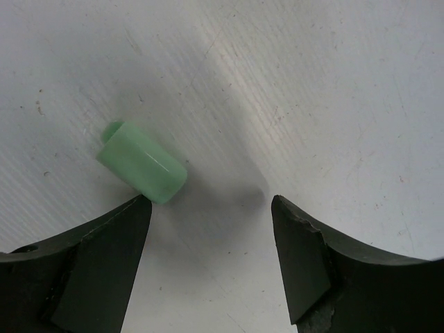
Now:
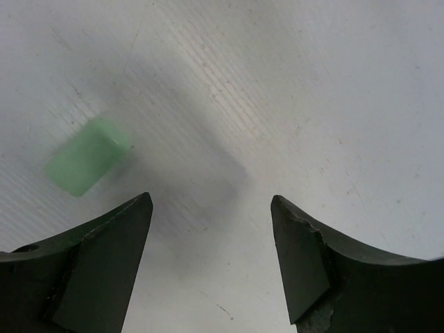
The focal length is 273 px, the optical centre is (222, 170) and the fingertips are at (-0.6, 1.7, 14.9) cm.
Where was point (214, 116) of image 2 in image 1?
[274, 140]
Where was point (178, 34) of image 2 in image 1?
[254, 49]
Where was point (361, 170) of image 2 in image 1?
[417, 211]
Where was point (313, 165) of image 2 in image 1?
[368, 200]
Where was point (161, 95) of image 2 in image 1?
[226, 111]
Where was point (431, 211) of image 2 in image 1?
out of view
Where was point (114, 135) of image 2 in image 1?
[170, 146]
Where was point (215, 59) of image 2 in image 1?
[288, 80]
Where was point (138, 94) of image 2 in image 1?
[202, 108]
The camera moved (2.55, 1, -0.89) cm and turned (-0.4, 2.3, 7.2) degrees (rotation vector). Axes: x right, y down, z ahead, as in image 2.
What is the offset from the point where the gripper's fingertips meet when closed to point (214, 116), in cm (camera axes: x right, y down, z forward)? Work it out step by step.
Same point in image 1: (274, 140)
Lens distortion: small
Without the rotation = (274, 140) rotated by (0.4, -2.3, -7.2) degrees = (259, 133)
Shift in x = 259 - 214 = 45 px
Pixels from centre = 259 - 222 = 37 px
Depth = (focal length * move right - pixels from centre * move ahead) / shift = (273 * 2.55 - 37 * (-0.89)) / 45 = (696.15 - (-32.93)) / 45 = 729.08 / 45 = 16.2 cm
Right of the camera = (x - centre x) * depth / focal length = (214 - 222) * 16.2 / 273 = -0.5 cm
Down from the camera = (y - centre y) * depth / focal length = (116 - 170) * 16.2 / 273 = -3.2 cm
Offset = (right, down, depth) - fingertips = (-0.5, -3.2, 16.2) - (-0.6, 1.7, 14.9) = (0.1, -4.9, 1.3) cm
If I closed now, would that point be between the fingertips? no
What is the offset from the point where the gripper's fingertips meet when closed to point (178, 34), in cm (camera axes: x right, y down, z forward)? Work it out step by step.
Same point in image 1: (254, 49)
Lens distortion: small
Without the rotation = (254, 49) rotated by (0.4, -2.3, -7.2) degrees = (228, 45)
Shift in x = 228 - 178 = 50 px
Pixels from centre = 228 - 222 = 6 px
Depth = (focal length * move right - pixels from centre * move ahead) / shift = (273 * 2.55 - 6 * (-0.89)) / 50 = (696.15 - (-5.34)) / 50 = 701.49 / 50 = 14.0 cm
Right of the camera = (x - centre x) * depth / focal length = (178 - 222) * 14.0 / 273 = -2.3 cm
Down from the camera = (y - centre y) * depth / focal length = (34 - 170) * 14.0 / 273 = -7.0 cm
Offset = (right, down, depth) - fingertips = (-2.3, -7.0, 14.0) - (-0.6, 1.7, 14.9) = (-1.7, -8.7, -0.9) cm
If I closed now, would that point be between the fingertips? no
